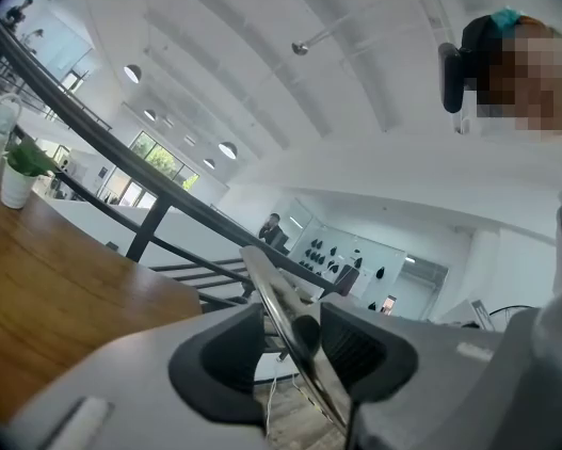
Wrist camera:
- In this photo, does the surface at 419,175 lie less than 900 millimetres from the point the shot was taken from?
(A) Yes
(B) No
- B
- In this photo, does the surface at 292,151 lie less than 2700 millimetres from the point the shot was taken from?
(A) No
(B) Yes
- A
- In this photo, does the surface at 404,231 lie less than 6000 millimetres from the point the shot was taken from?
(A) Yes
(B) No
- A
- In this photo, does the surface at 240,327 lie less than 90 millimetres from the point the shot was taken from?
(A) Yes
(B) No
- A
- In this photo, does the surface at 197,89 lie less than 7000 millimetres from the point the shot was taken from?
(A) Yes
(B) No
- A
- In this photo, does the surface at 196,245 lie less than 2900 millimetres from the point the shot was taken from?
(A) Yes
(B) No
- A
